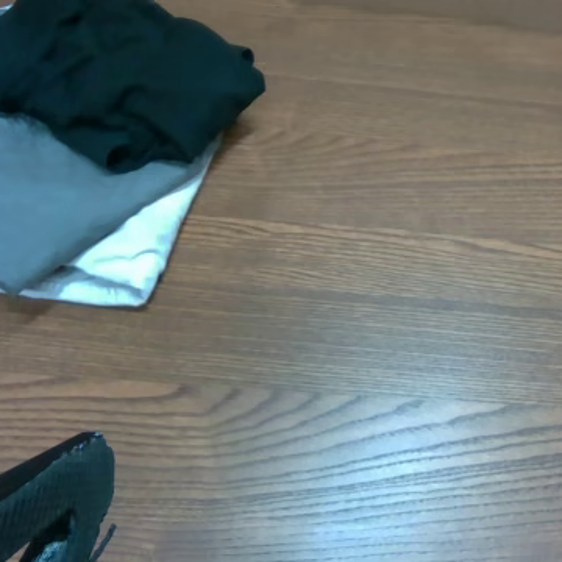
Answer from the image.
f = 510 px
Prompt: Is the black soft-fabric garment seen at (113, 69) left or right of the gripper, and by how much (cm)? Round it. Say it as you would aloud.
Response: Twenty centimetres left.

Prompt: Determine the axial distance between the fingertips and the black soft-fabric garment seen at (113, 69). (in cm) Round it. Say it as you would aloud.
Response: Thirty-eight centimetres.

